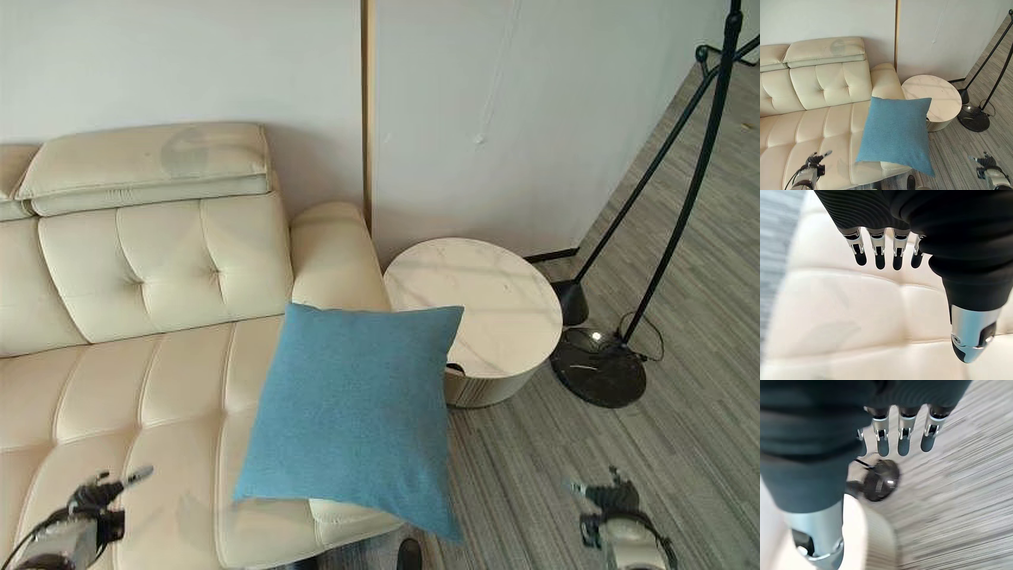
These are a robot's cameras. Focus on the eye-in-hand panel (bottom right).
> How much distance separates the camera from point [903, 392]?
0.064 metres
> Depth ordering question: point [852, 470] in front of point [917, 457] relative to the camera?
no
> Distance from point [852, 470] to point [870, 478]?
0.249 metres
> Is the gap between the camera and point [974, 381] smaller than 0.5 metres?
no
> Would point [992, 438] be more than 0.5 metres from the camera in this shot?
yes
